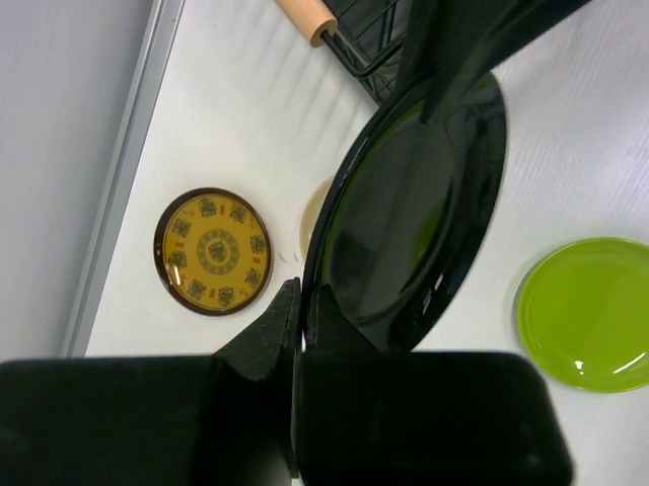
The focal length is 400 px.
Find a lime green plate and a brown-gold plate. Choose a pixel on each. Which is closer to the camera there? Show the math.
Lime green plate: at (584, 298), depth ~ 38.4 cm
Brown-gold plate: at (213, 255), depth ~ 47.4 cm
Depths: 38.4 < 47.4
Closer to the camera: lime green plate
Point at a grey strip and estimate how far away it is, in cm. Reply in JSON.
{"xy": [116, 177], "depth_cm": 51.8}
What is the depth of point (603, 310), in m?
0.381
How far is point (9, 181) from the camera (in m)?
0.430
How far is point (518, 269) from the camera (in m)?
0.401
